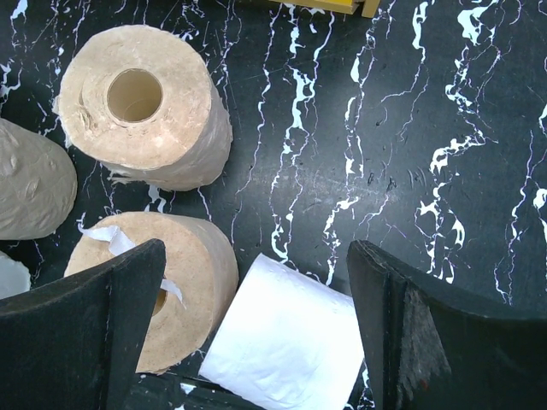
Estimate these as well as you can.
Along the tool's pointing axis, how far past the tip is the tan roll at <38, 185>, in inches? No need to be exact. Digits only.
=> 5
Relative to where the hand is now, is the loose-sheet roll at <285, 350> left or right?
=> right
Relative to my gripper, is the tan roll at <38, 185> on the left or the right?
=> left
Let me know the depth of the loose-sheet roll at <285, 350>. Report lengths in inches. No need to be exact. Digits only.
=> 9
